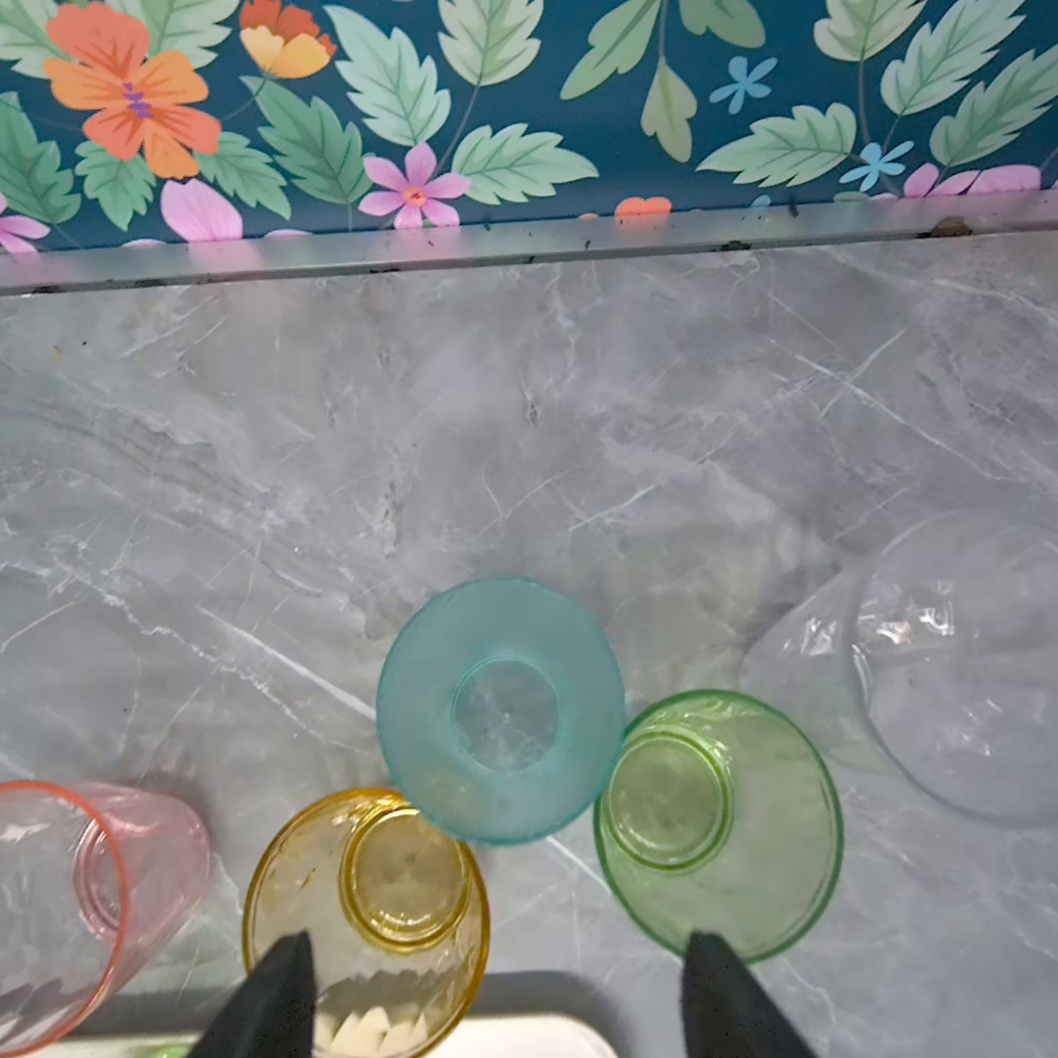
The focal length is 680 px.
If a scanner read this picture from top to bottom, which of the pink tumbler seen at (48, 887) or the teal tumbler seen at (497, 702) would get scanned last?
The pink tumbler
Drag the short green tumbler seen at (720, 819) horizontally toward the nearest side edge of the frame. Which of its sides is at the front, right or left?
Right
Suppose the pink tumbler seen at (48, 887) is rotated so it points at the teal tumbler seen at (497, 702). Does it then point left or right in the camera's view?
Right
Which way, right or left in the camera view, would the short green tumbler seen at (720, 819) need to slide to close the horizontal gap with the pink tumbler seen at (48, 887)?
Left
